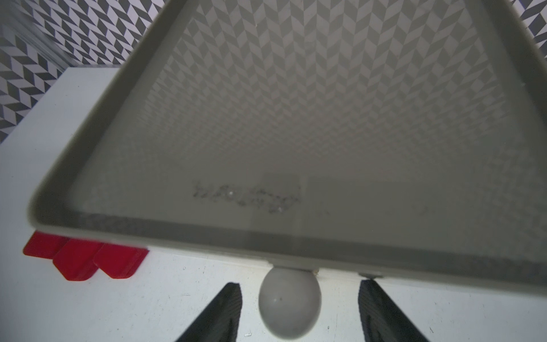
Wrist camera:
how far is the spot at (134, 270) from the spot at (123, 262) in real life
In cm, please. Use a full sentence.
The segment joining the spot at (123, 262) and the spot at (134, 270) has a length of 1.9 centimeters.
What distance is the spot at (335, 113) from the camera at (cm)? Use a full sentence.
The estimated depth of the spot at (335, 113) from the camera is 8.7 centimeters.
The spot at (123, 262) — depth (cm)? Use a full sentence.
The z-distance from the camera to the spot at (123, 262) is 25.7 centimeters.
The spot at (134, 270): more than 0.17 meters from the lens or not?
Yes
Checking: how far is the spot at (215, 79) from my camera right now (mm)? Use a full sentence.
Measured from the camera, the spot at (215, 79) is 99 millimeters away.
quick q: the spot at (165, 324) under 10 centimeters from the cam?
No
